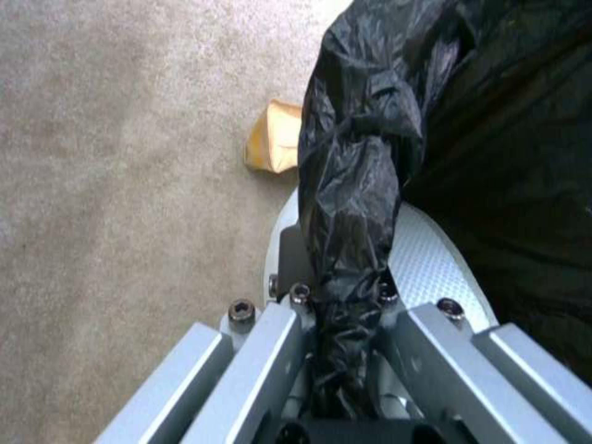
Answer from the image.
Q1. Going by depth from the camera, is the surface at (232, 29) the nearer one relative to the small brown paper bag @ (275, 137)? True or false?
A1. False

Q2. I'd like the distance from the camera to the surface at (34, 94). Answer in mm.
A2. 425 millimeters

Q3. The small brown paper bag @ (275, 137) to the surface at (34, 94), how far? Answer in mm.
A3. 344 millimeters

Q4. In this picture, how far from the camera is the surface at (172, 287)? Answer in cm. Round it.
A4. 43 centimeters

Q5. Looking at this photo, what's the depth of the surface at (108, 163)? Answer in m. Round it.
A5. 0.44 meters

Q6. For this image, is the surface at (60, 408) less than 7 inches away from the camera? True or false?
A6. False

